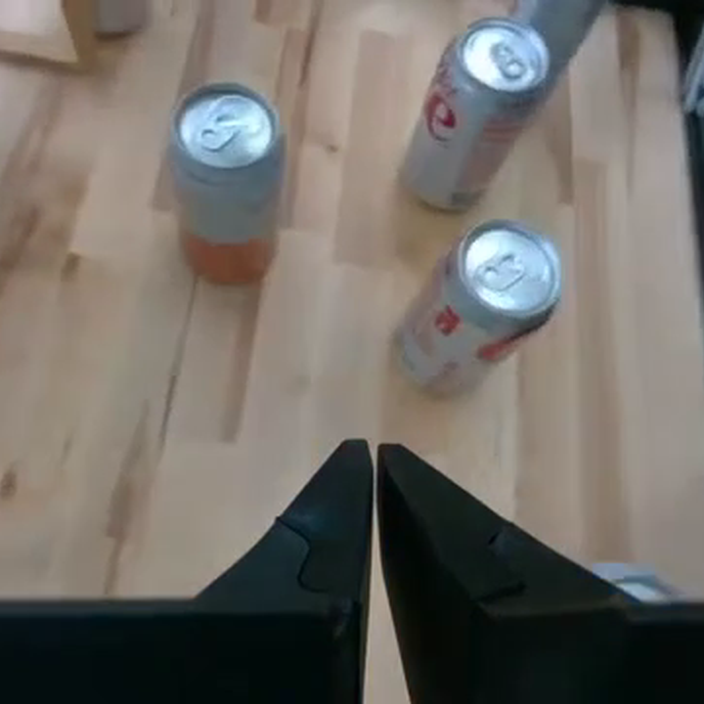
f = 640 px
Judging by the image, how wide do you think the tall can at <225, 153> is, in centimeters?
5.7 centimeters

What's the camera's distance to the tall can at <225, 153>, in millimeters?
319 millimeters

